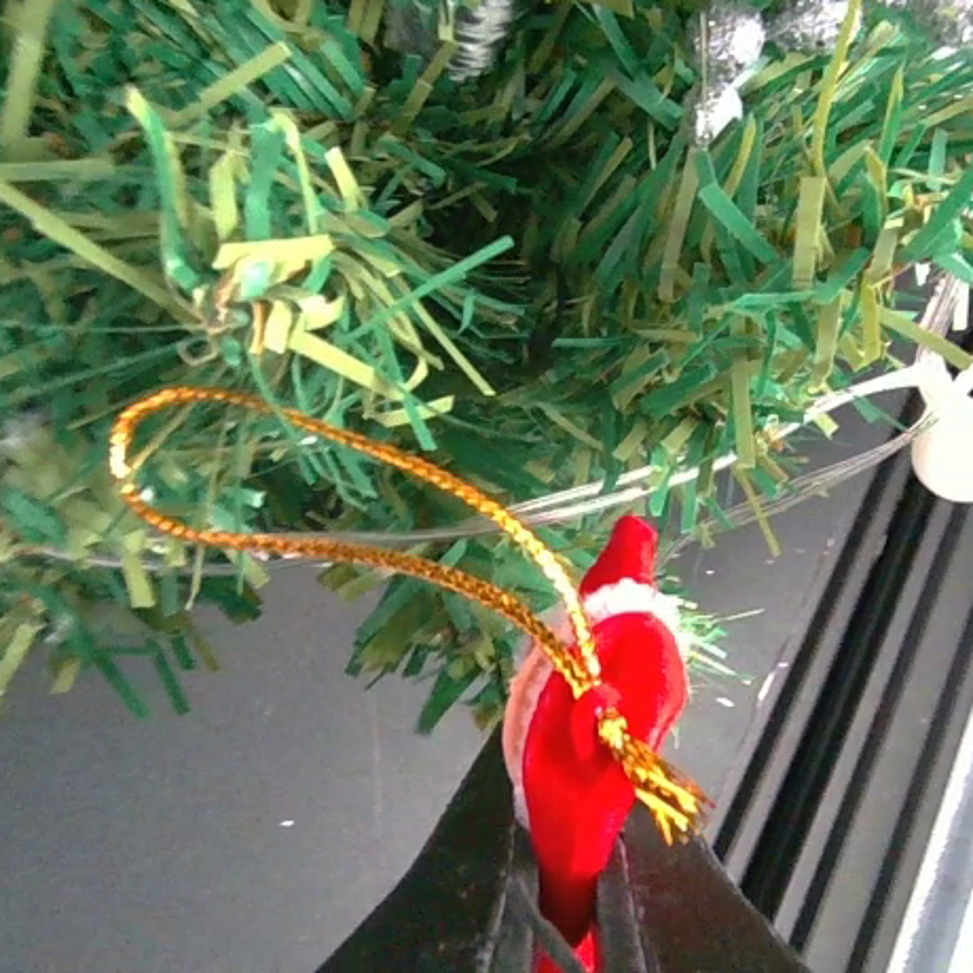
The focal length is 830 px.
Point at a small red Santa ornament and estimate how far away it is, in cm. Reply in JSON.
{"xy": [572, 792], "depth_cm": 6.6}
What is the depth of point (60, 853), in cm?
23.9
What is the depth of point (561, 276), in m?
0.111
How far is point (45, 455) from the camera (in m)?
0.071
